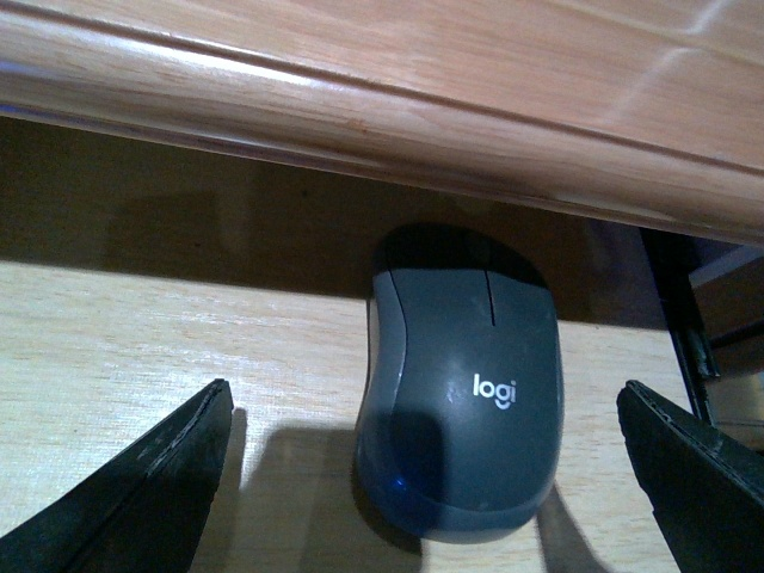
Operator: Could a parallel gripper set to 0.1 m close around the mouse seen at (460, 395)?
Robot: Yep.
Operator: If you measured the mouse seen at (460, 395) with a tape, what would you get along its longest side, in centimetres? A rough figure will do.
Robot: 9 cm.
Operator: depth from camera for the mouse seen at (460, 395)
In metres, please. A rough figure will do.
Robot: 0.11 m.
